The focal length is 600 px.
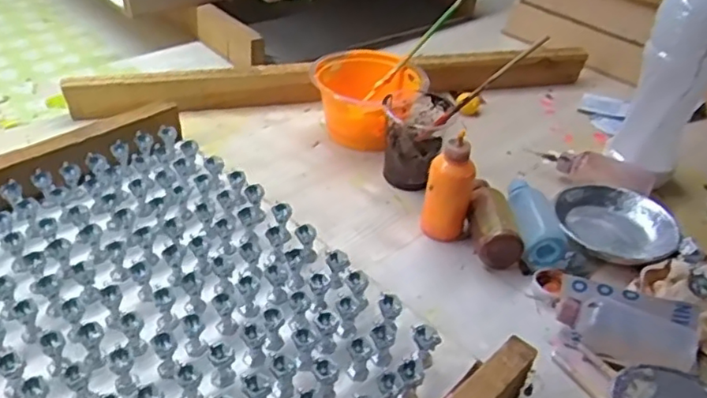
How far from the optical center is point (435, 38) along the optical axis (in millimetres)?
1035

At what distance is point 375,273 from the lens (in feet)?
1.56

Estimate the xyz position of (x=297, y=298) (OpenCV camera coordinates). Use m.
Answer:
(-0.038, 0.067, 0.401)

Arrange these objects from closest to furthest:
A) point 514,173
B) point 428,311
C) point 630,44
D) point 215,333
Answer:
point 215,333 → point 428,311 → point 514,173 → point 630,44

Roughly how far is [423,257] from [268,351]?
0.16 metres

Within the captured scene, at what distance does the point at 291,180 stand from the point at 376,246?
0.394 ft

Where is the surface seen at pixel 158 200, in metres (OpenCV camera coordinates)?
(-0.154, 0.001, 0.473)

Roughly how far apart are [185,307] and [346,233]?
0.512 ft

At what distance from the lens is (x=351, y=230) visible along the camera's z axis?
0.52 metres

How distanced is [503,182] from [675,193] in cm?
17.6

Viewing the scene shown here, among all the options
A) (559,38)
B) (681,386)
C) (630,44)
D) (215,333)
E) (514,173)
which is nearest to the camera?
(681,386)

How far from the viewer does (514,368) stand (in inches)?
13.96

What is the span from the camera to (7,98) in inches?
25.09

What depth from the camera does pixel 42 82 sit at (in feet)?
2.20

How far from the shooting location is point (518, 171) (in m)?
0.60

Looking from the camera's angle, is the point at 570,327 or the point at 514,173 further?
the point at 514,173

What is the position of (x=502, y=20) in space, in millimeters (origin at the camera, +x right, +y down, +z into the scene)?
(230, -275, 929)

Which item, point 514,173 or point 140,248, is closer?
point 140,248

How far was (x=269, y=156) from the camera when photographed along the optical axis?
59.7 centimetres

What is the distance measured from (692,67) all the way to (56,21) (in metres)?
0.77

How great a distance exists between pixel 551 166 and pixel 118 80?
44.8cm

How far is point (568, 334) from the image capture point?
431mm

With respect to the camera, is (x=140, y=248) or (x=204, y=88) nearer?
(x=140, y=248)
